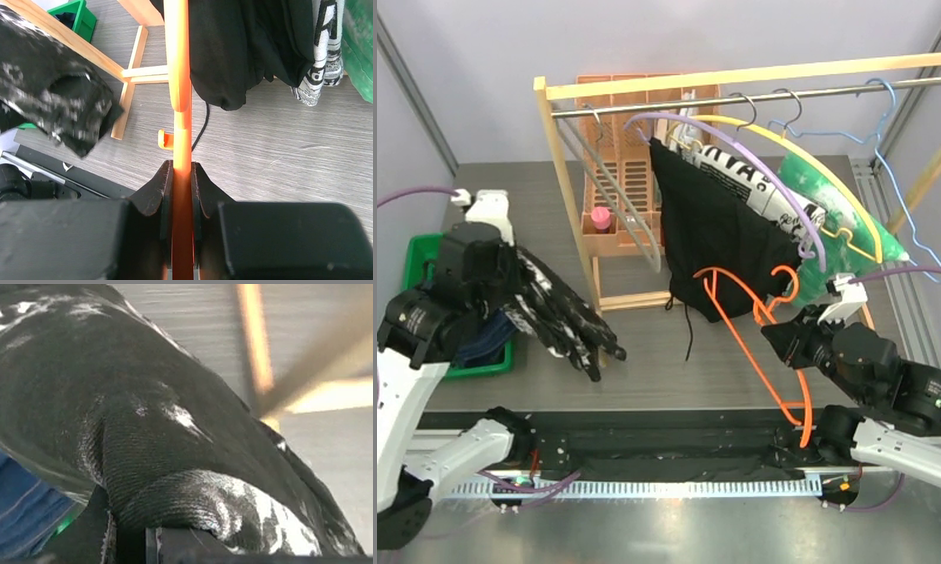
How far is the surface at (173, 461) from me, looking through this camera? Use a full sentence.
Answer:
The camera's distance to the surface at (173, 461) comes out to 11.5cm.
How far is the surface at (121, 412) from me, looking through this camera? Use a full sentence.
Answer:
The camera's distance to the surface at (121, 412) comes out to 12.7cm.
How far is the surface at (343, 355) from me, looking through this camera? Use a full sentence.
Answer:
The camera's distance to the surface at (343, 355) comes out to 23.6cm.
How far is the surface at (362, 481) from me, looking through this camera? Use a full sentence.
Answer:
The camera's distance to the surface at (362, 481) comes out to 46.5cm.
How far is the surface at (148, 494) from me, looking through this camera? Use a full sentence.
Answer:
The camera's distance to the surface at (148, 494) comes out to 10.7cm.
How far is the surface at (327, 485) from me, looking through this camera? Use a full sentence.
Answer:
The camera's distance to the surface at (327, 485) comes out to 46.3cm.
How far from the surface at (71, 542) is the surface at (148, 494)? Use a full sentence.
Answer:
The distance separating the surface at (148, 494) and the surface at (71, 542) is roughly 2.4cm.
